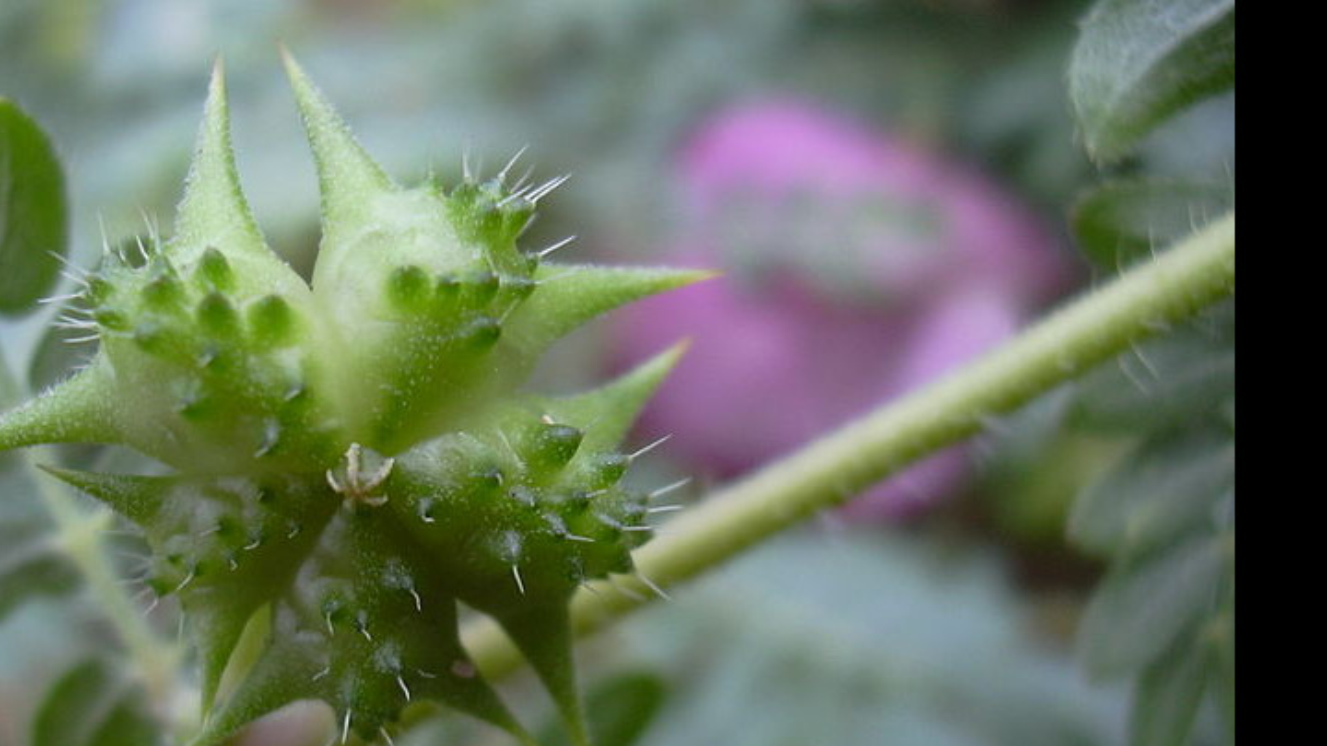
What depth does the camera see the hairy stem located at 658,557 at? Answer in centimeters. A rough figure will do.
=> 7 centimeters
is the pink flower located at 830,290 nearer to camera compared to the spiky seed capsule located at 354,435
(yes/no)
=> No
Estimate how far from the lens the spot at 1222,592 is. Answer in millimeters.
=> 72 millimeters
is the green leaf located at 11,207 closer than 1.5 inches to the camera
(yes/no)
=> No
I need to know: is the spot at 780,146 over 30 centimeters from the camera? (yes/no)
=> No
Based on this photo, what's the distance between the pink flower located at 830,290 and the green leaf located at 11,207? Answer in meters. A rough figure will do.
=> 0.07 meters
